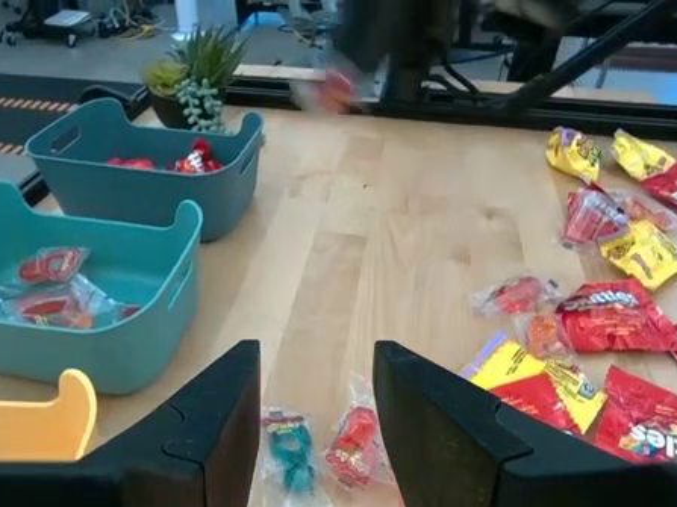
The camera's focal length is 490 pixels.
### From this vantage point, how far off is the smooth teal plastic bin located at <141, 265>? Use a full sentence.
Looking through the camera, the smooth teal plastic bin located at <141, 265> is about 40.7 cm away.

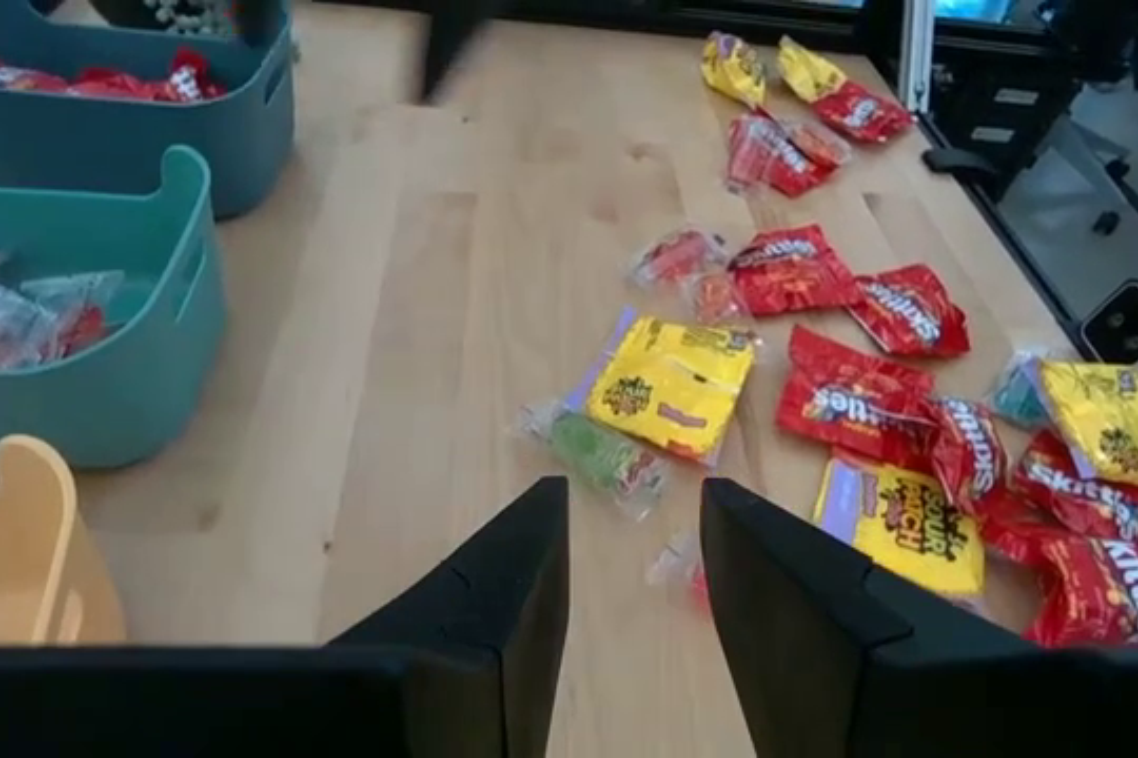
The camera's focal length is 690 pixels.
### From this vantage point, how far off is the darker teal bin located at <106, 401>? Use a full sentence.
Looking through the camera, the darker teal bin located at <106, 401> is about 25.0 cm away.

